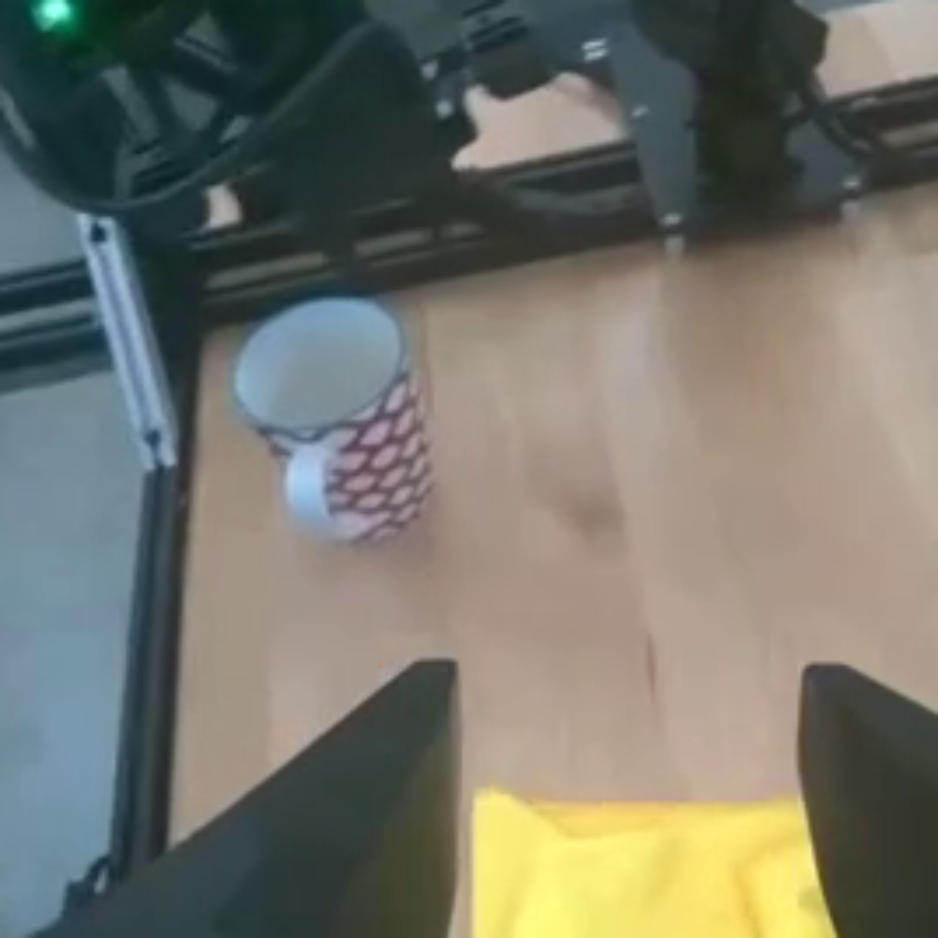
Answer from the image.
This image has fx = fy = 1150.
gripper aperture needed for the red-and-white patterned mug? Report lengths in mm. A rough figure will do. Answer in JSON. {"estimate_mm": 75}
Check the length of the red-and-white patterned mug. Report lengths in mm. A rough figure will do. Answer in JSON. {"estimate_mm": 119}
